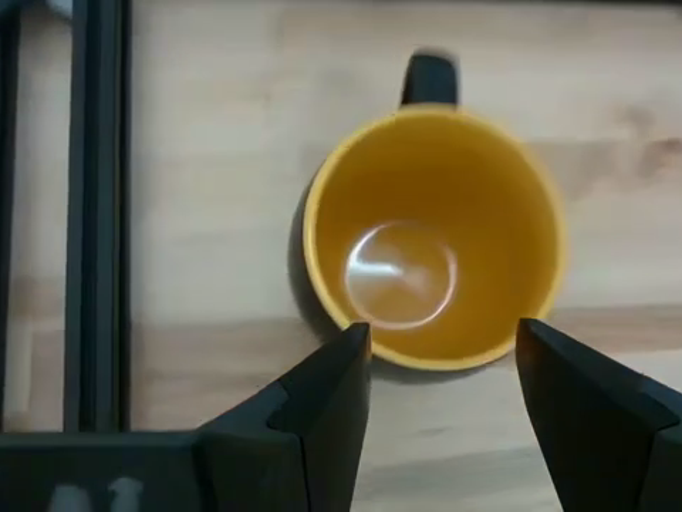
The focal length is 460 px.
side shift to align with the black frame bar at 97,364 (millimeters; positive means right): -153
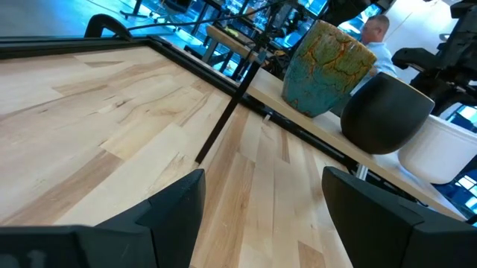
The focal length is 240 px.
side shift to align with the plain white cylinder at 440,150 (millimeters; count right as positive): +291
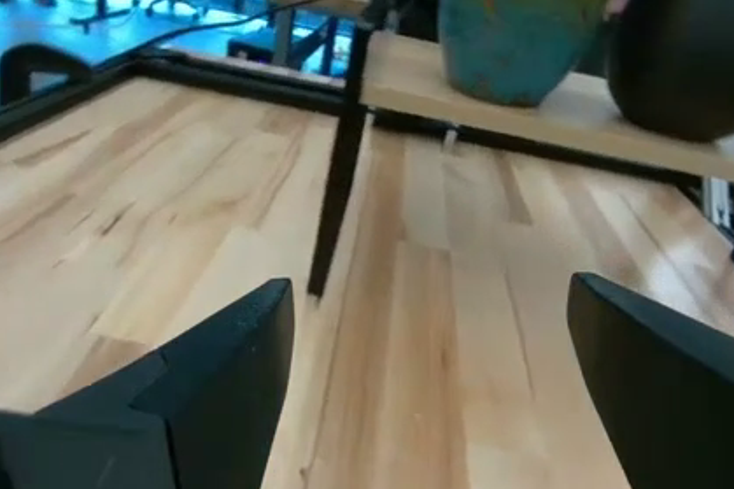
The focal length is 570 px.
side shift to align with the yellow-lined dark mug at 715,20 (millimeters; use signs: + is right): +182
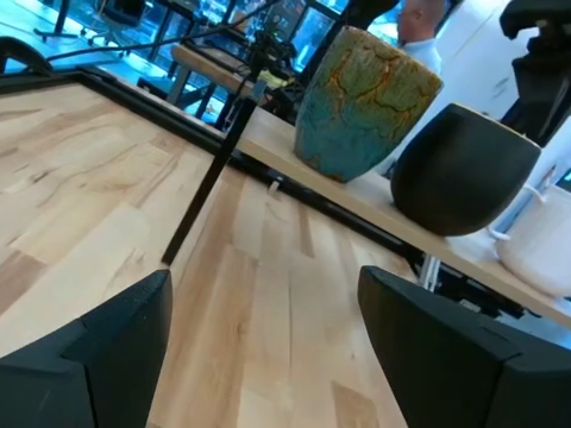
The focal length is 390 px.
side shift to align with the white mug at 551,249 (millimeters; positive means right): +297
